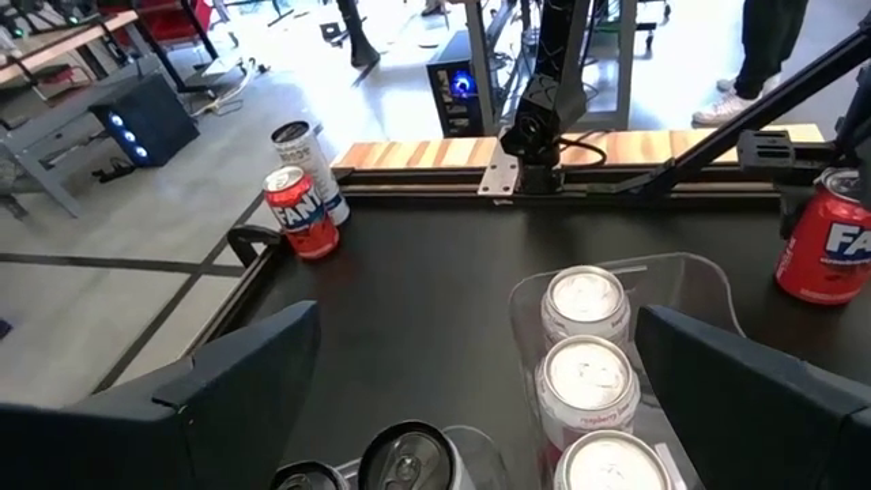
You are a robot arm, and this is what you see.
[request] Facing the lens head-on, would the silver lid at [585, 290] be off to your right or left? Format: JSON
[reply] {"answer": "left"}
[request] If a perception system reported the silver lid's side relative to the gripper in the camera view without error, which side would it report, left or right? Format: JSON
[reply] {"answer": "right"}
